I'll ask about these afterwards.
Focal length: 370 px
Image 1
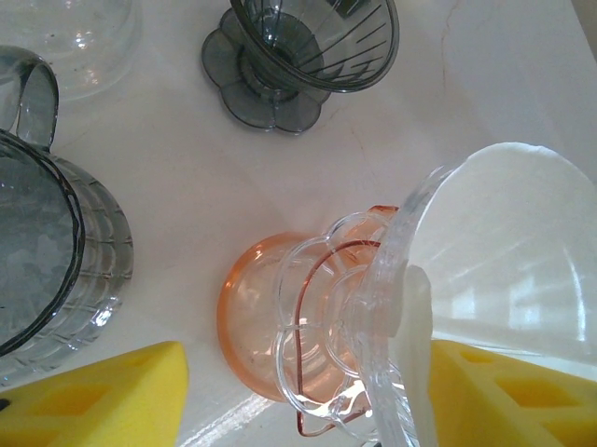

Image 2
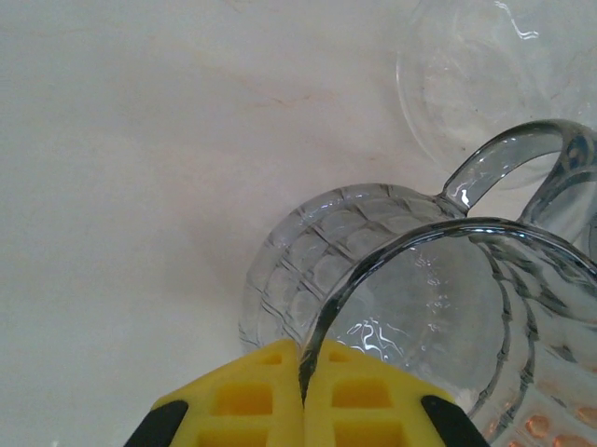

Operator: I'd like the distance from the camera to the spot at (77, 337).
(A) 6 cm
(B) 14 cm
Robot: B
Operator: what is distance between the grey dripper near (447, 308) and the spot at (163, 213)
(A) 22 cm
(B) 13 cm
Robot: B
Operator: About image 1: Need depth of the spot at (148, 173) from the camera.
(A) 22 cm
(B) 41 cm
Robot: A
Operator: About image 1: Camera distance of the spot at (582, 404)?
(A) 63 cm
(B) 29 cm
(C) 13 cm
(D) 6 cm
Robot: D
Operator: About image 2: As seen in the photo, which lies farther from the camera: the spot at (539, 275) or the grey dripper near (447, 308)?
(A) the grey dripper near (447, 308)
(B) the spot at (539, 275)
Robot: A
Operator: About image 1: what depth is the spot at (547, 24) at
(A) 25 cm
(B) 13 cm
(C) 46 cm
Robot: C
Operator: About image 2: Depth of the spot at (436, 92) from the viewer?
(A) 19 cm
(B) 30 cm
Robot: A
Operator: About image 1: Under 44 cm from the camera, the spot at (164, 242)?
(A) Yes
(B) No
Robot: A
